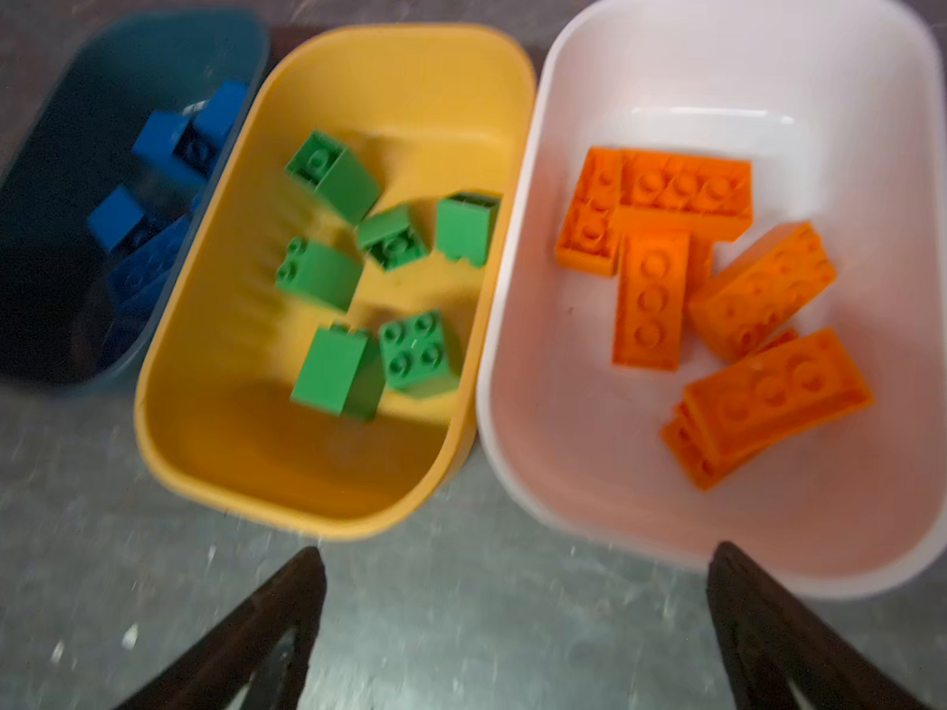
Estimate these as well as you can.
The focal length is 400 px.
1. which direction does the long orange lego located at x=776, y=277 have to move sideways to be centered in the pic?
left
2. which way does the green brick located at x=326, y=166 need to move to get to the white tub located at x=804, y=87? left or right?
right
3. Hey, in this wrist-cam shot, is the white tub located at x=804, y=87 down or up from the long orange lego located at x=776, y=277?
up
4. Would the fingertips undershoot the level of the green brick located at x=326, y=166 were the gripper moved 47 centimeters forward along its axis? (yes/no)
No.
